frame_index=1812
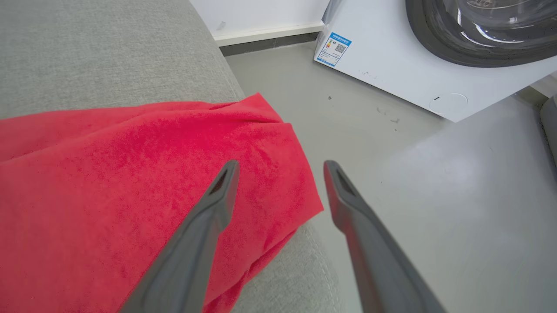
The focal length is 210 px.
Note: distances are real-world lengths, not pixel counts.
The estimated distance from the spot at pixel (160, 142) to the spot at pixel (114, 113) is 4 cm.
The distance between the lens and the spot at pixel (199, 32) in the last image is 25 cm.
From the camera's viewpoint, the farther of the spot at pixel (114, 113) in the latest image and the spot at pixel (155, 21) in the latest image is the spot at pixel (155, 21) in the latest image.
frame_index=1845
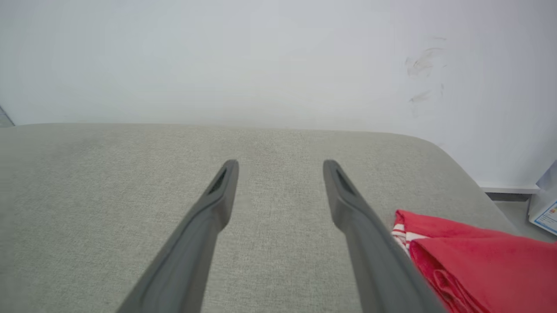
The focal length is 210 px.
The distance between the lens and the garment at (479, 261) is 19 cm.
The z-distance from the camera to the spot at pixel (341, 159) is 35 cm.
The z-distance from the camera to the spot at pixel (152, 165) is 34 cm.
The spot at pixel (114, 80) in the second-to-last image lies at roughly 17 cm from the camera.
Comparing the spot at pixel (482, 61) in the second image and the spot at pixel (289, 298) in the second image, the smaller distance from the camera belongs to the spot at pixel (289, 298) in the second image.
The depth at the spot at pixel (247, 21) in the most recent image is 50 cm.
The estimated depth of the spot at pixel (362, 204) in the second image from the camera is 8 cm.
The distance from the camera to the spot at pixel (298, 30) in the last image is 50 cm.
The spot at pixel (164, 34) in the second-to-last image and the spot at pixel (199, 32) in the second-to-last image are 5 cm apart.
